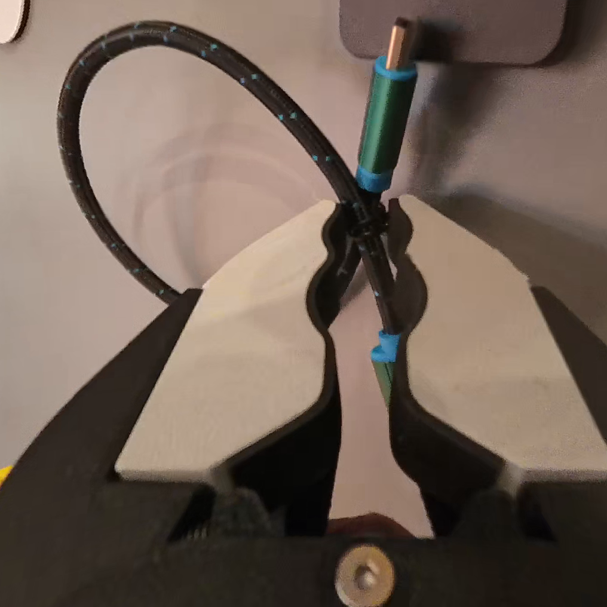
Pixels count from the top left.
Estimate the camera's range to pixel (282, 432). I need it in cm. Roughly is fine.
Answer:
Pixel (282, 432) lies at roughly 7 cm from the camera.
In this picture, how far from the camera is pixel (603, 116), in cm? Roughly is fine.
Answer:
Along the camera's viewing axis, pixel (603, 116) is 10 cm out.
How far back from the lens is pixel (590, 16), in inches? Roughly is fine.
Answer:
Relative to the camera, pixel (590, 16) sits at a depth of 4 in.
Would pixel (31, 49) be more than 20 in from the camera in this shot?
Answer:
No
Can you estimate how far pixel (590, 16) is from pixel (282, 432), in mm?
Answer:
The vector from pixel (282, 432) to pixel (590, 16) has a length of 111 mm.
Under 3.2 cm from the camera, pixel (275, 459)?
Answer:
No
